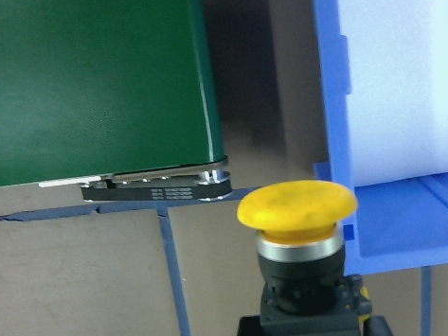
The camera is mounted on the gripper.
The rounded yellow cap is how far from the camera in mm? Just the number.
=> 142
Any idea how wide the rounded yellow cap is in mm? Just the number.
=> 39
